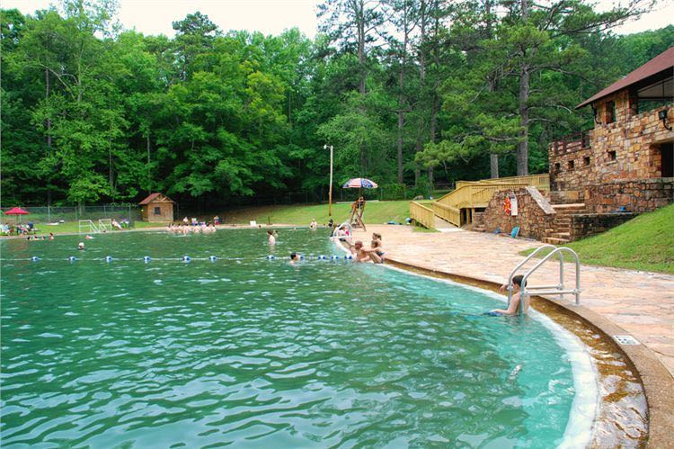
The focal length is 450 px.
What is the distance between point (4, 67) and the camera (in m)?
47.1

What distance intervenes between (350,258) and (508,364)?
441 inches

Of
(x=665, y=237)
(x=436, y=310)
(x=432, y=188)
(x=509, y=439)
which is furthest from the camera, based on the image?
(x=432, y=188)

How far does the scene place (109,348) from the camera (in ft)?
22.3

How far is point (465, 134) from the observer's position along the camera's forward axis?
33875 millimetres

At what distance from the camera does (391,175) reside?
51.2 m

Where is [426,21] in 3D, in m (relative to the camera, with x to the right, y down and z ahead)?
(9.47, -21.52, 47.56)

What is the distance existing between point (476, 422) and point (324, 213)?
39557 mm

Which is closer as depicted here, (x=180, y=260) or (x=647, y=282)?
(x=647, y=282)

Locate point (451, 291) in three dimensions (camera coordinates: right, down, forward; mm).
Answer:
(2610, 1535, 10227)

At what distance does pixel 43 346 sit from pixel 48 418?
2855mm

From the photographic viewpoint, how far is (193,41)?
55969mm

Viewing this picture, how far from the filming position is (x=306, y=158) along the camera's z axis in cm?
5666

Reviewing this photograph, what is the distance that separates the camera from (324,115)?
56.6 metres

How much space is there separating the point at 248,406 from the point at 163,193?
52082 mm

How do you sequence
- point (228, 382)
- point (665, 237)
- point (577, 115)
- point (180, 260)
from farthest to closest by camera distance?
point (577, 115) → point (180, 260) → point (665, 237) → point (228, 382)

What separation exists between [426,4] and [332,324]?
1855 inches

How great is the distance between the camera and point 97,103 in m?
47.9

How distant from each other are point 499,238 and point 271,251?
1010 cm

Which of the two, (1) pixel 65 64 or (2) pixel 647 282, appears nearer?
(2) pixel 647 282

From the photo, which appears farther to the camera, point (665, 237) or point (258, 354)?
point (665, 237)

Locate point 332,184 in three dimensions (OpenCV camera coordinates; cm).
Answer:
(-50, -490, 5569)

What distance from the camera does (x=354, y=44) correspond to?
170ft
